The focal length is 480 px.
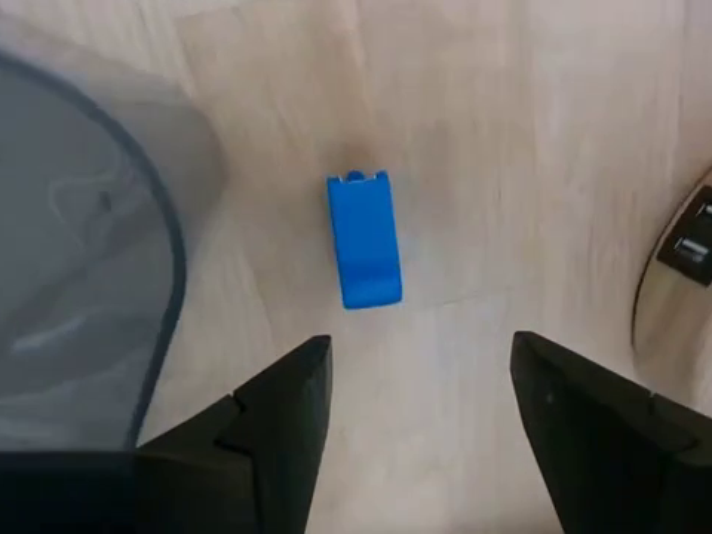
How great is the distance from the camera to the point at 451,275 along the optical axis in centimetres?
16.0

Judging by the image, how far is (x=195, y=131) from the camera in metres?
0.135

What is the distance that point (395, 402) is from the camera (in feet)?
0.581

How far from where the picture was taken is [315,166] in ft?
0.466

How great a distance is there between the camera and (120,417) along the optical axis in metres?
0.168

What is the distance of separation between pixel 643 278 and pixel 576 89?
0.072 metres

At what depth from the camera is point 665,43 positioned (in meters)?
0.138

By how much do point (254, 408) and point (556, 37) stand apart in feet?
0.424

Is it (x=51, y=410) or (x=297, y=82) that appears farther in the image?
(x=51, y=410)

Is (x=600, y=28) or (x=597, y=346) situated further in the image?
(x=597, y=346)

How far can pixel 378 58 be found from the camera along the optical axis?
133 mm

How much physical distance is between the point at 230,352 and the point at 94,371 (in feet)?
0.146

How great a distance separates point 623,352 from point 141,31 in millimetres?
190

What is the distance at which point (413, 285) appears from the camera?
160mm

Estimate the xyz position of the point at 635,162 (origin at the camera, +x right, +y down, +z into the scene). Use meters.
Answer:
(0.090, -0.034, 0.151)

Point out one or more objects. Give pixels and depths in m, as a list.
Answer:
- little blue stapler (364, 242): 0.132 m

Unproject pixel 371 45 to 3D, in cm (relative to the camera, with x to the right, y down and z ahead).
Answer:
(0.4, -6.0, 13.1)
